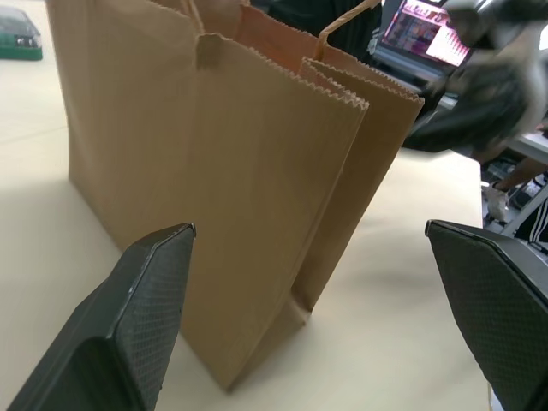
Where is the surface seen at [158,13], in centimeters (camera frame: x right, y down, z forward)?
(-4.7, -7.9, 13.6)

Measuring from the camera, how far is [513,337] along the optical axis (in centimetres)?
6.5

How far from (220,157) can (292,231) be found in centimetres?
4.1

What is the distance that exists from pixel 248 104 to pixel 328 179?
0.04 m

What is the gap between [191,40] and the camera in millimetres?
132

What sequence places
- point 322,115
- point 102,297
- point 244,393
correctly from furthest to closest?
point 244,393, point 322,115, point 102,297

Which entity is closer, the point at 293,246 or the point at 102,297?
the point at 102,297

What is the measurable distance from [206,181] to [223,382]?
0.11m

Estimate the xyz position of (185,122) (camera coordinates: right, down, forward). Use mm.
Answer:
(-38, -36, 143)

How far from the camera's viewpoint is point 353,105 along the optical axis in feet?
0.32

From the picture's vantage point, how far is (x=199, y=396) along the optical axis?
6.75 inches

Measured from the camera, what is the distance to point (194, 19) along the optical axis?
5.33 inches

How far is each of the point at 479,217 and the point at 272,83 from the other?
0.45m

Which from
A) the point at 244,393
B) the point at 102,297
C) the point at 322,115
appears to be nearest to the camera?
the point at 102,297

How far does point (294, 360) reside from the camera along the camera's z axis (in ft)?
0.68

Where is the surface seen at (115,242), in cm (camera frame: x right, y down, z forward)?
(-11.1, 2.5, 23.5)

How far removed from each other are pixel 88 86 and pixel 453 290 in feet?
0.66

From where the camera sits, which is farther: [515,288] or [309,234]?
[309,234]

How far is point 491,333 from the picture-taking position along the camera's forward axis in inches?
2.82

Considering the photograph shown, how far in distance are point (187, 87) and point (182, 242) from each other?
0.252 feet

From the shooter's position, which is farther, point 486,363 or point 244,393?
point 244,393

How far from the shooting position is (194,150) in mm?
143

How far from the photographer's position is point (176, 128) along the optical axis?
14.7cm
